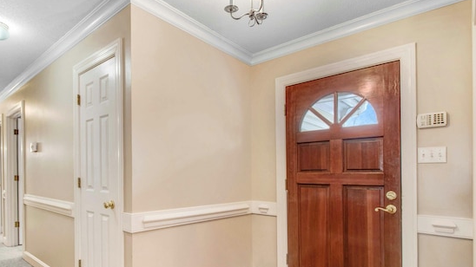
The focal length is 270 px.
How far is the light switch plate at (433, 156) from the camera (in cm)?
195.7
